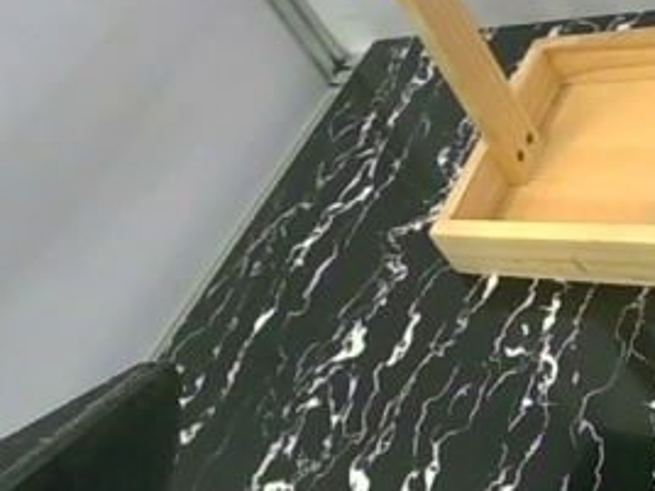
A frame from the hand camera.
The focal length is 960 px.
Question: I want to know how far the point at 140,382 is from the point at 311,321.
(A) 35 centimeters
(B) 74 centimeters
Answer: (B) 74 centimeters

Question: How much greater is the camera distance to the point at 162,59 than to the point at 345,416?
(A) 18 centimeters
(B) 29 centimeters
Answer: (B) 29 centimeters

Question: How far from the camera would you say the point at 172,150 is?
(A) 108 centimeters
(B) 233 centimeters
Answer: (A) 108 centimeters

